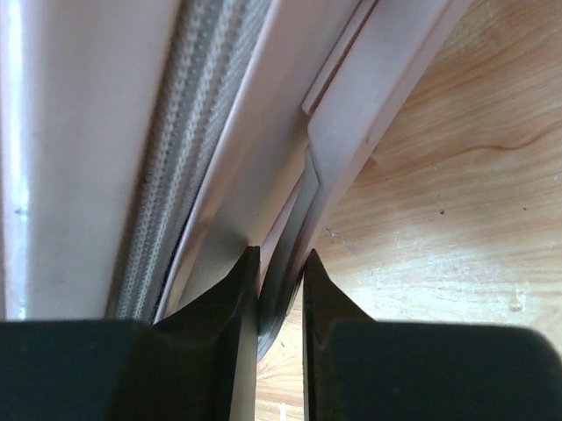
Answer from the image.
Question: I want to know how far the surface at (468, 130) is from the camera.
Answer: 13.9 cm

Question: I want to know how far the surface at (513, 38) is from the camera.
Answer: 12.2 cm

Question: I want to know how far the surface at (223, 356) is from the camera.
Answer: 6.1 cm

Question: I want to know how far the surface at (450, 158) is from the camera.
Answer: 14.6 cm

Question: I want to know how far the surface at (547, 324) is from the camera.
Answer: 14.0 cm

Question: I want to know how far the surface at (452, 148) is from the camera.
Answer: 14.4 cm

